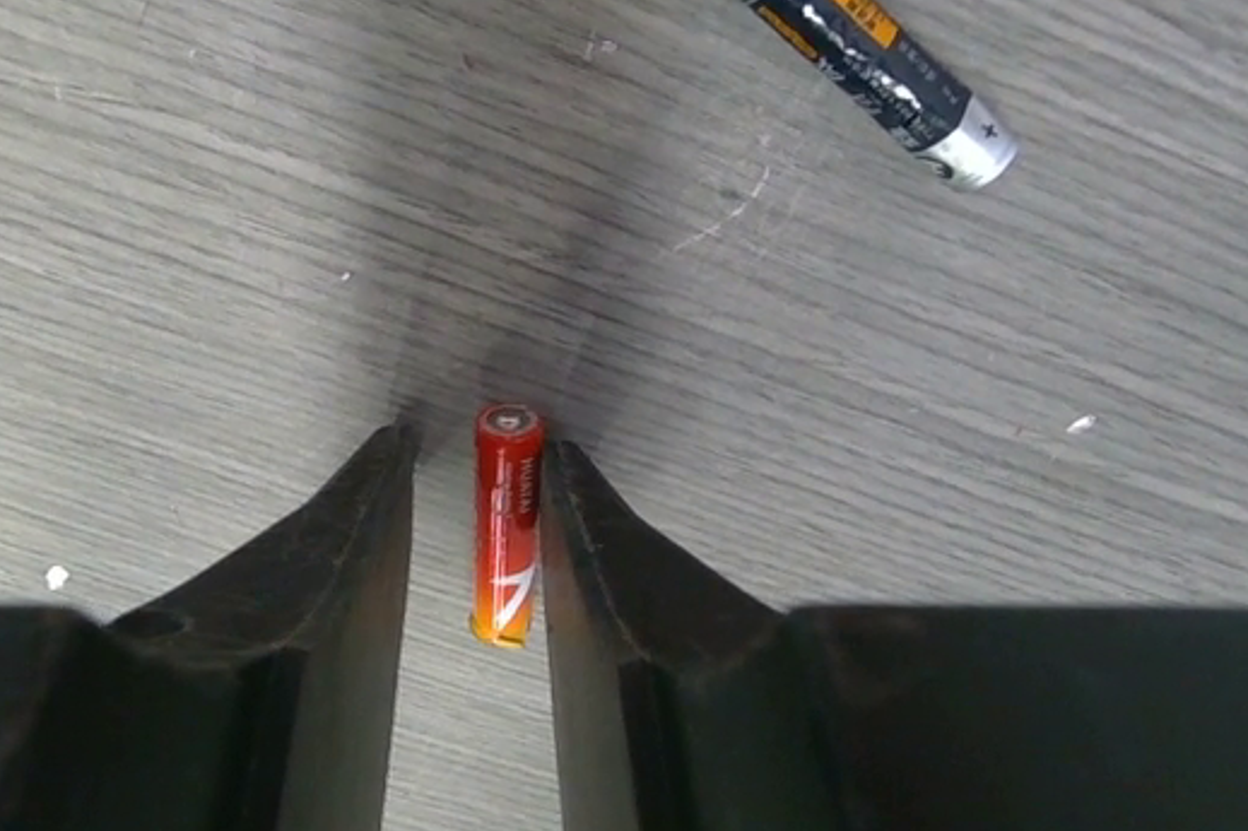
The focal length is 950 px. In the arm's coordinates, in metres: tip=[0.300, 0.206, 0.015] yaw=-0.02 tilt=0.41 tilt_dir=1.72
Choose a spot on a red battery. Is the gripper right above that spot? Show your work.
Red battery: pixel (509, 521)
Going straight down, the gripper lands at: (472, 452)
Error right in the picture ≈ 0.006 m
Error up in the picture ≈ -0.010 m
Picture right, in the arm's axes = (cos(yaw), sin(yaw)) = (cos(-0.02), sin(-0.02)) = (1.000, -0.020)
Picture up, in the arm's axes = (-sin(yaw), cos(yaw)) = (0.020, 1.000)
Move = error right × picture right + error up × picture up = 0.006 × (1.000, -0.020) + (-0.010) × (0.020, 1.000) = (0.006, -0.010) m
Target = tip + move = (0.300, 0.206) + (0.006, -0.010) = (0.306, 0.196) m
Distance to move = √(0.006² + (-0.010)²) = 0.012 m
Lined up (within 0.02 m)? 0.012 < 0.02, so yes
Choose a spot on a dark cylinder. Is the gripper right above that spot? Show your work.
Dark cylinder: pixel (868, 51)
Going straight down, the gripper lands at: (472, 452)
Error right in the picture ≈ 0.047 m
Error up in the picture ≈ 0.065 m
Picture right, in the arm's axes = (cos(yaw), sin(yaw)) = (cos(-0.02), sin(-0.02)) = (1.000, -0.020)
Picture up, in the arm's axes = (-sin(yaw), cos(yaw)) = (0.020, 1.000)
Move = error right × picture right + error up × picture up = 0.047 × (1.000, -0.020) + 0.065 × (0.020, 1.000) = (0.048, 0.064) m
Target = tip + move = (0.300, 0.206) + (0.048, 0.064) = (0.348, 0.270) m
Distance to move = √(0.048² + 0.064²) = 0.080 m
Lined up (within 0.02 m)? 0.080 ≥ 0.02, so no
